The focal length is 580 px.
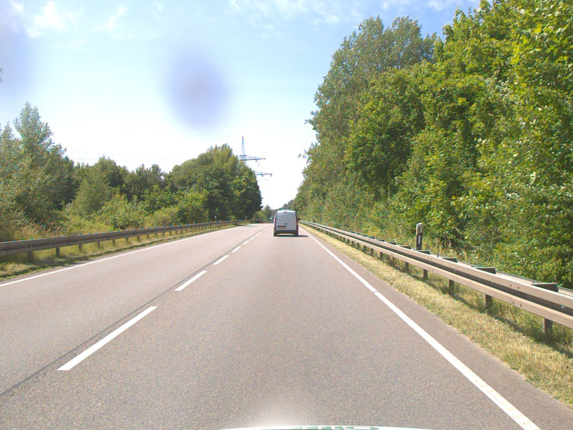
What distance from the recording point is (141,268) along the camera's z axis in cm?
1612

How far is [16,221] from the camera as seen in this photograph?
2522 cm

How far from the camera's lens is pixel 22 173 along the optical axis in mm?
27046

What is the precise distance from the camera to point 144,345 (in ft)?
22.5

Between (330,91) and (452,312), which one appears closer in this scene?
(452,312)

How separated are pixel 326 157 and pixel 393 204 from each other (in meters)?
26.8

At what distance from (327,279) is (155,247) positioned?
14134 mm

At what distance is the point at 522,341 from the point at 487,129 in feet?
55.8

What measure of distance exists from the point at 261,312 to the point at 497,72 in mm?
6540

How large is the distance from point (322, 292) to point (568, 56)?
19.8ft

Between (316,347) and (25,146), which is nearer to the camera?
(316,347)

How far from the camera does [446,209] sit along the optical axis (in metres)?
23.8

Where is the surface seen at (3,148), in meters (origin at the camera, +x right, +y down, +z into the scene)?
(-12.24, -2.75, 25.33)

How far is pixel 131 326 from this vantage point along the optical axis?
7954 mm

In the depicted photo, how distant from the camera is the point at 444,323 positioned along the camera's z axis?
816 cm

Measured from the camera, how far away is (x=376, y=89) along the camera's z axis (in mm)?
43288

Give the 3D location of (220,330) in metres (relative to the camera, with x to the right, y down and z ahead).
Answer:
(-0.87, 1.44, 7.59)

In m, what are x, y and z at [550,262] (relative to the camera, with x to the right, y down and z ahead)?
(4.32, 0.75, 9.35)

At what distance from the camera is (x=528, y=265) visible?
1051 centimetres

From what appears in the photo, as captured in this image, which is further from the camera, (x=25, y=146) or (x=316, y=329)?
(x=25, y=146)

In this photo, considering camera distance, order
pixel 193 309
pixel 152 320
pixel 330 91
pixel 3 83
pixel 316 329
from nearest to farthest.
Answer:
pixel 316 329
pixel 152 320
pixel 193 309
pixel 3 83
pixel 330 91

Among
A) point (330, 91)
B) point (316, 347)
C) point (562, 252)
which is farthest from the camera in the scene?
point (330, 91)

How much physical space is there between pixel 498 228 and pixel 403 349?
10522 mm
